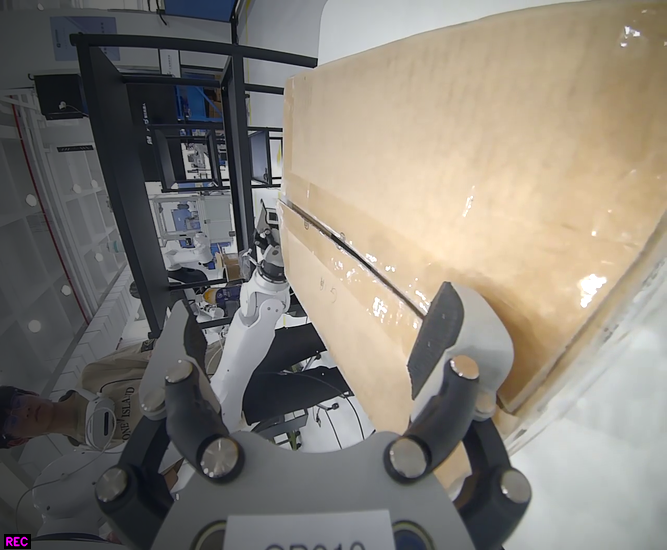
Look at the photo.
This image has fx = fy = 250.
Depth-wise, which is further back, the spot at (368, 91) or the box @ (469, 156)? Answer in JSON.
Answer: {"value": "spot at (368, 91)"}
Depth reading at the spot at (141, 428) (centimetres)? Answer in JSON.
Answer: {"value_cm": 7.1}
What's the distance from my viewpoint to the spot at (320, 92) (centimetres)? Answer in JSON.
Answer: {"value_cm": 19.1}
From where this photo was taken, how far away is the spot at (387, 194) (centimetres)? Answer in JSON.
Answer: {"value_cm": 13.8}
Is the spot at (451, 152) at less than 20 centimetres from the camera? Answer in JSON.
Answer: {"value": true}
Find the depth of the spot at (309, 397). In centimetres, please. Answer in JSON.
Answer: {"value_cm": 92.2}
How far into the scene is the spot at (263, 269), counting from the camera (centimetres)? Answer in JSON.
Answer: {"value_cm": 49.2}
